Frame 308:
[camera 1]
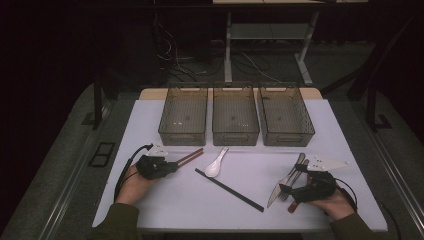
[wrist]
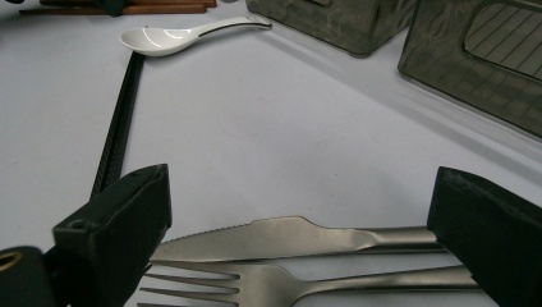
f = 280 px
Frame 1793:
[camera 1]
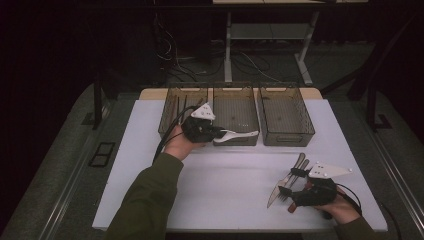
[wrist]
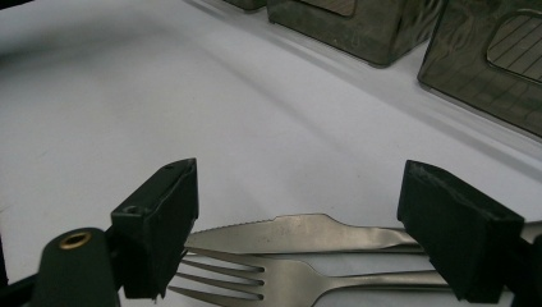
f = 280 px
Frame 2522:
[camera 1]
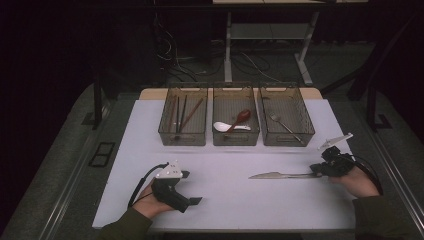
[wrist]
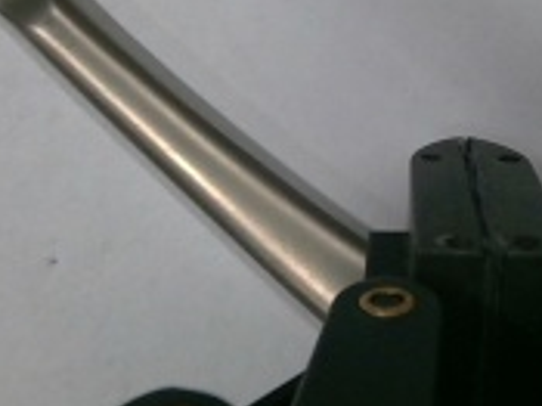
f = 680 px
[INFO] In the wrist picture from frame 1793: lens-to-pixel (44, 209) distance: 165 millimetres
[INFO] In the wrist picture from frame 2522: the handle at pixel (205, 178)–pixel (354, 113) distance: 28 millimetres
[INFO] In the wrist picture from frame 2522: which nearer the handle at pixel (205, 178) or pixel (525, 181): pixel (525, 181)
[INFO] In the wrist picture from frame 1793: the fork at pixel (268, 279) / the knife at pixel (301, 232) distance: 27 millimetres
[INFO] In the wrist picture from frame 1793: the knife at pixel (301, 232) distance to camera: 138 millimetres
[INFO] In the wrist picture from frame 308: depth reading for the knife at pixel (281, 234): 137 millimetres
